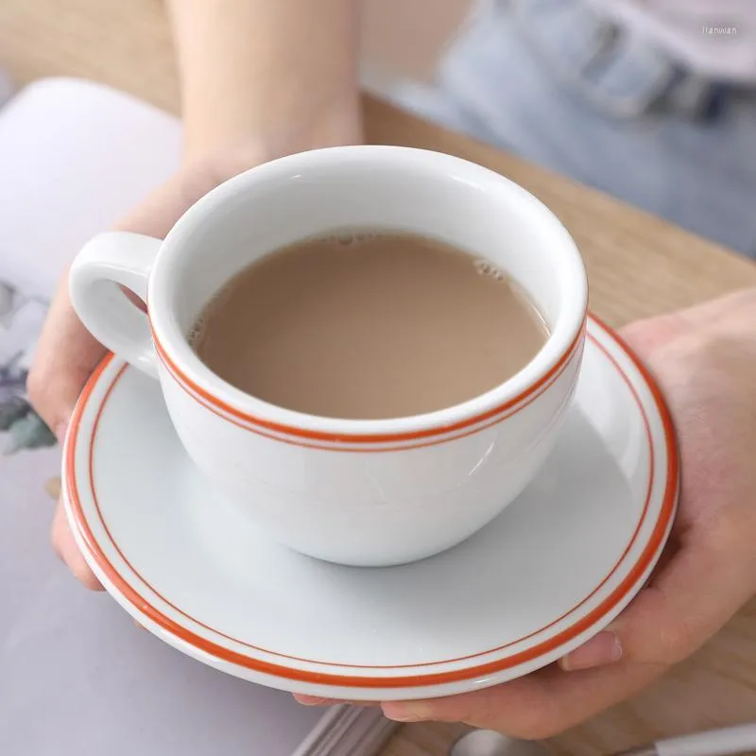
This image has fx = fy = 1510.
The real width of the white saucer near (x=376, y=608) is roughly 13.4 centimeters.
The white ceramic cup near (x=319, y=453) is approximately 9.2 centimeters in width.
